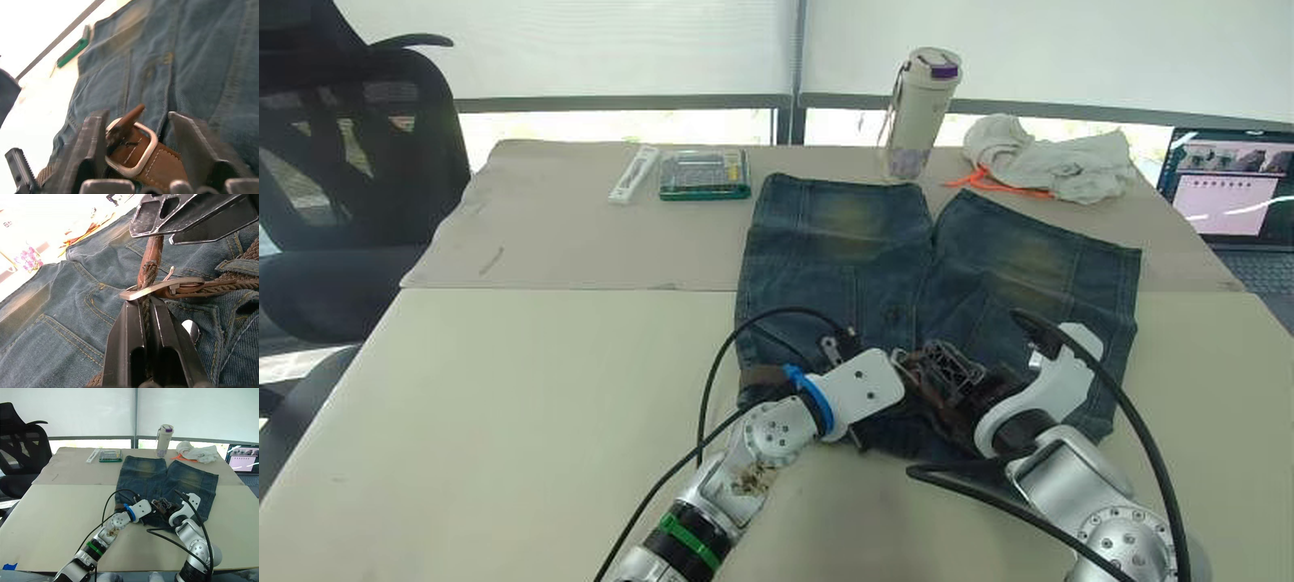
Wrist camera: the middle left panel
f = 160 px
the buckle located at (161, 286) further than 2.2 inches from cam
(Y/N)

Y

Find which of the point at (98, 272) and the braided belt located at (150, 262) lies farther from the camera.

point at (98, 272)

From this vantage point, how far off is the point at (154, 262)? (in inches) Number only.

3.3

